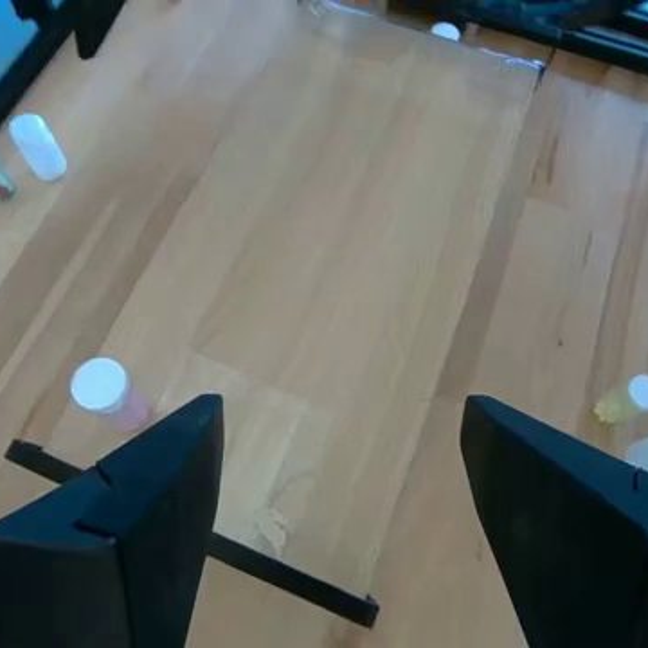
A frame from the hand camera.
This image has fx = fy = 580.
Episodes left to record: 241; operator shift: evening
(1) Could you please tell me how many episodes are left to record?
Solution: 241 episodes.
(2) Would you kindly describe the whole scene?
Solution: The view looks down past two dark gripper fingers at a light wooden surface. A few small containers stand near the left and right edges, and a thin black bar lies across the lower left. Some dark equipment is partly visible along the top.
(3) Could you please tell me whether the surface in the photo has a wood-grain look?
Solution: Yes, the surface has a light wood-grain look.
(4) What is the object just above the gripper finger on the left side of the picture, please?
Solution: It is a small pinkish container with a white lid.
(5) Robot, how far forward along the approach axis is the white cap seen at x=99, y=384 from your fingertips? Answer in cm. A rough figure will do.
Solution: Estimated 16 cm.
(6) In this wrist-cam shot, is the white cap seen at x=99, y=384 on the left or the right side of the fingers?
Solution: It's left for the white cap seen at x=99, y=384.
